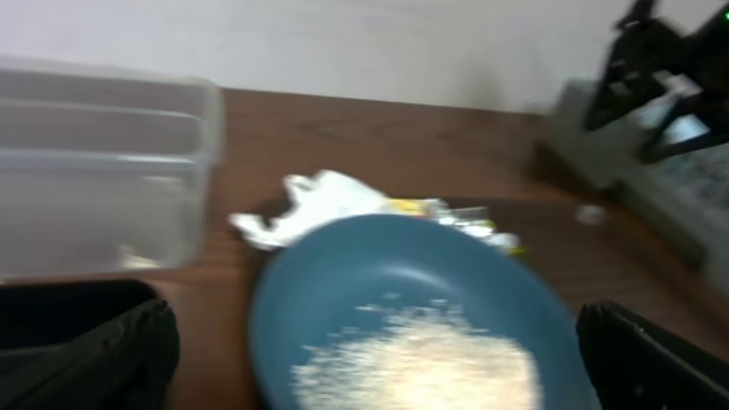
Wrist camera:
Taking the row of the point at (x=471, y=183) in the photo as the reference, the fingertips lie below it.
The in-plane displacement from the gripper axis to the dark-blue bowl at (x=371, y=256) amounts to 0.4 cm left and 13.3 cm down.
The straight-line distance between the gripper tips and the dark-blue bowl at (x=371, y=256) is 23.9 cm.
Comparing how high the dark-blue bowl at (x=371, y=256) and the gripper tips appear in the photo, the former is higher.
